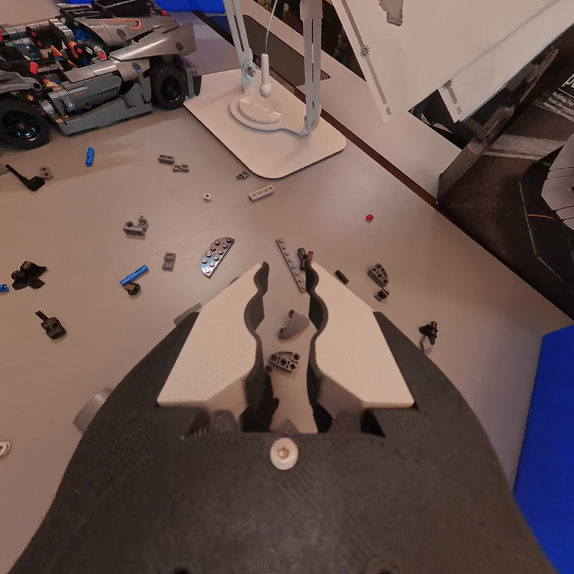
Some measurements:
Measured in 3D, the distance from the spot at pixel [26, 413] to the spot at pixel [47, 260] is 116 mm.
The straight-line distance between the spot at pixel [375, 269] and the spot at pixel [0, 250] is 329 mm.
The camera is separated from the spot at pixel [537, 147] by 233 mm.
